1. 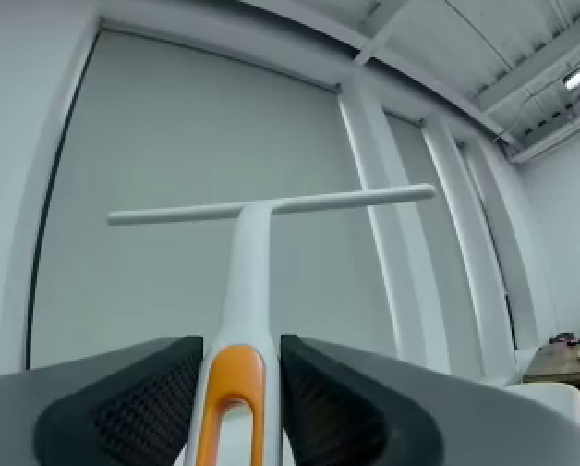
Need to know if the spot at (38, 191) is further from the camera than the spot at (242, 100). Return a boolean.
false
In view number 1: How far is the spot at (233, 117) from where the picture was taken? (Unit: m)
Depth: 1.23 m.
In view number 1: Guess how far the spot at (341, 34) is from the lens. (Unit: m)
Depth: 1.44 m.
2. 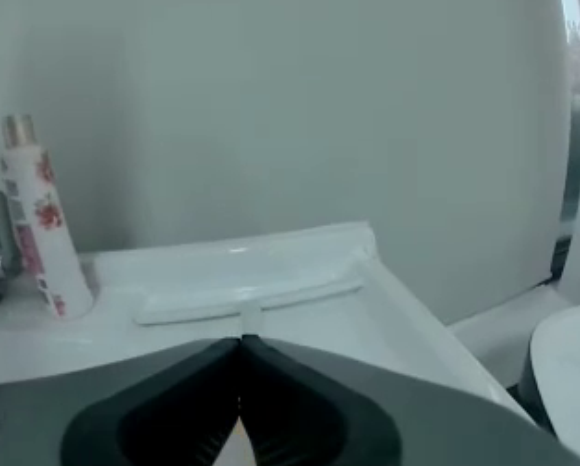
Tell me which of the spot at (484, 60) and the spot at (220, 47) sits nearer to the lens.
The spot at (220, 47), I think.
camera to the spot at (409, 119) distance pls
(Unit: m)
0.45 m.
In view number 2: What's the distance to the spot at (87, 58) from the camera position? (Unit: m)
0.31 m from the camera.
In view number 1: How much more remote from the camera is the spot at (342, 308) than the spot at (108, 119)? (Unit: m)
Around 0.37 m, I think.
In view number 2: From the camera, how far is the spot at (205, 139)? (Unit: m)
Estimated at 0.40 m.
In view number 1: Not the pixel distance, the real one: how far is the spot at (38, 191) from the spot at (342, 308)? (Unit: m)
It comes to 1.26 m.
